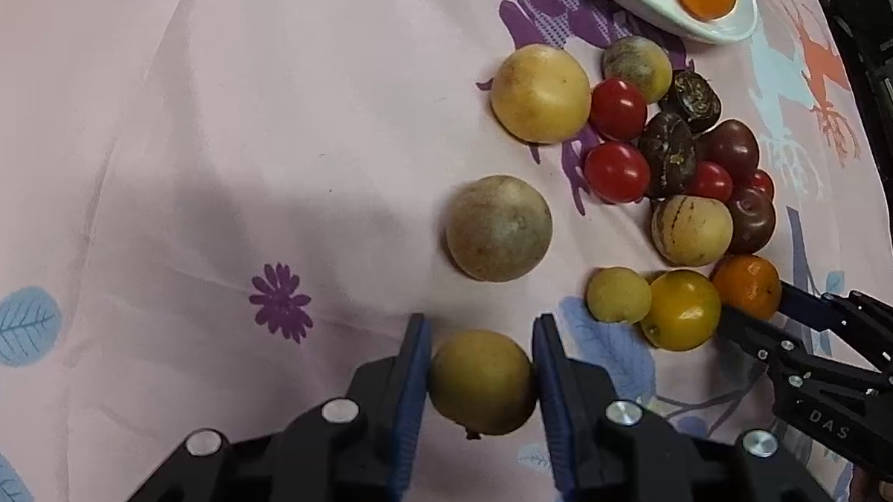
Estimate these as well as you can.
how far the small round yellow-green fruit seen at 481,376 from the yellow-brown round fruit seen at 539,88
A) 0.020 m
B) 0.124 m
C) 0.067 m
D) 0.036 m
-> B
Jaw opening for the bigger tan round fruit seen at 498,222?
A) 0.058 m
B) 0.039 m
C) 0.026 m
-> B
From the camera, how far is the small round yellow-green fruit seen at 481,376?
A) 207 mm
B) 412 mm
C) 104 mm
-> C
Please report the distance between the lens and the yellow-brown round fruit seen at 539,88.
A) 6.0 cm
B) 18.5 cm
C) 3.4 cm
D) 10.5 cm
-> B
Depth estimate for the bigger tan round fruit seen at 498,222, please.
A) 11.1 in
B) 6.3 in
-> B
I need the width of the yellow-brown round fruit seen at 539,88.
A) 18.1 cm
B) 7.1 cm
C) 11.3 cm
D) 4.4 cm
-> D
